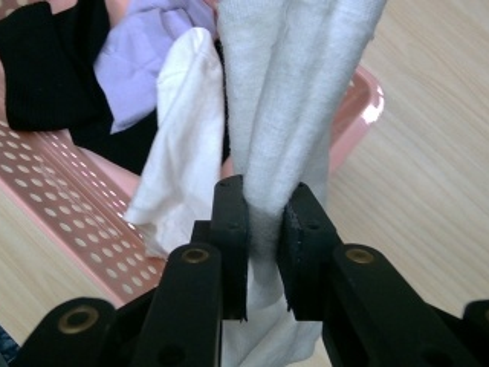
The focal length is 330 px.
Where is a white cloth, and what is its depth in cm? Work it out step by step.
Position in the image: (170, 202)
Endpoints: (157, 256), (211, 36)
Apparent size = √((211 - 157)² + (256 - 36)²) = 227 px
True size ≈ 17.9 cm
Distance = focal length × true size / apparent size = 330 × 17.9 / 227 = 26.0 cm
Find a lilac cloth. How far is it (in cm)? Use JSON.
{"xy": [158, 19], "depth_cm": 27.6}
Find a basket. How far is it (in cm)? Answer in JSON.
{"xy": [64, 185], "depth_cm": 27.2}
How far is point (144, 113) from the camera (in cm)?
27.6
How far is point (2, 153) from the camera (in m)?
0.24
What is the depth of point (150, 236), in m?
0.28
